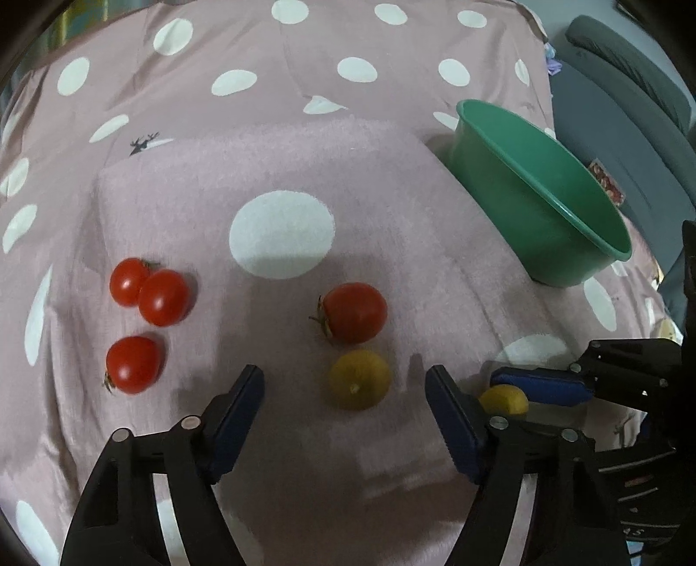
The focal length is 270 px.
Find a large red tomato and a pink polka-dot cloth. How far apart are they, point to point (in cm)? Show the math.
Large red tomato: pixel (355, 311), depth: about 11.9 cm
Pink polka-dot cloth: pixel (282, 161), depth: about 18.0 cm
Offset in the image plane: about 12.0 cm
Depth offset = 18.0 - 11.9 = 6.1 cm
Distance = sqrt(offset in the image plane^2 + depth offset^2) = sqrt(12.0^2 + 6.1^2) = 13.5 cm
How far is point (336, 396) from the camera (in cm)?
10.7
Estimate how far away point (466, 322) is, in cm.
14.1
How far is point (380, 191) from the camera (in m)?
0.176
